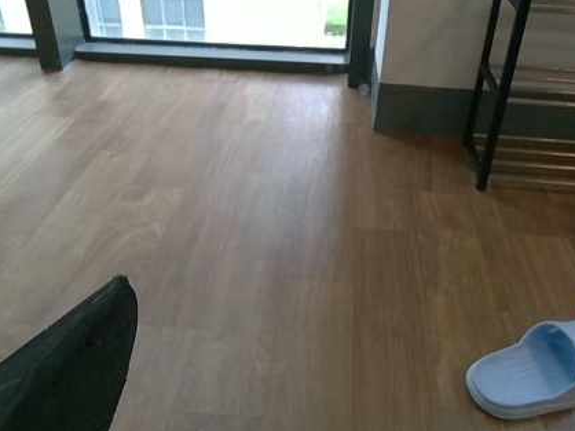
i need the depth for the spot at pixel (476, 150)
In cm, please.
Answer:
I'd estimate 113.7cm.
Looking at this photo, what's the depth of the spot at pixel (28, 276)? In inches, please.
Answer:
The camera is 33.3in from the spot at pixel (28, 276).
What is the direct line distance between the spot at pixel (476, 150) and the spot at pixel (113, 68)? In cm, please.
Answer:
It comes to 101.0cm.
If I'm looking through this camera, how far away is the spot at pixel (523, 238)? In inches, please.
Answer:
Estimated at 35.5in.
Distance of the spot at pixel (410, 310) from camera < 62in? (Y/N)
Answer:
Y
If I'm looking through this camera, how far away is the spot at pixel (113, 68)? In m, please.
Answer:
Approximately 1.532m.
